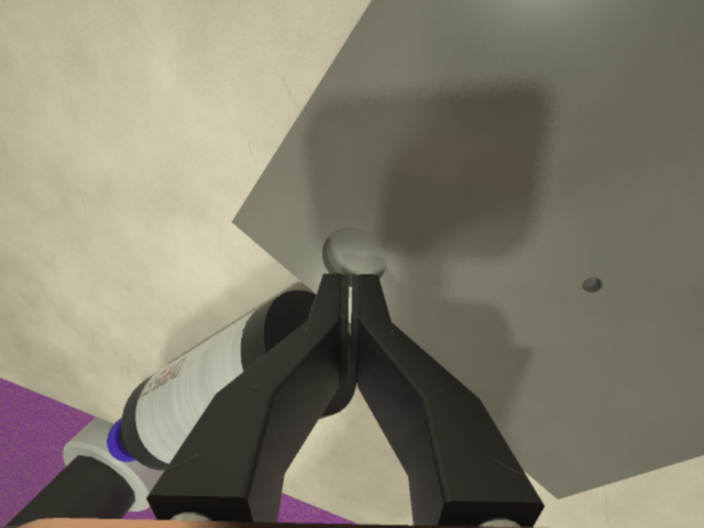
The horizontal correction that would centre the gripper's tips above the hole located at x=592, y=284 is 7 cm.
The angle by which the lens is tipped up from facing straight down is 32 degrees.
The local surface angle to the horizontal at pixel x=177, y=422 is 18 degrees.
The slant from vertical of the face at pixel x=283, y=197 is 90 degrees.
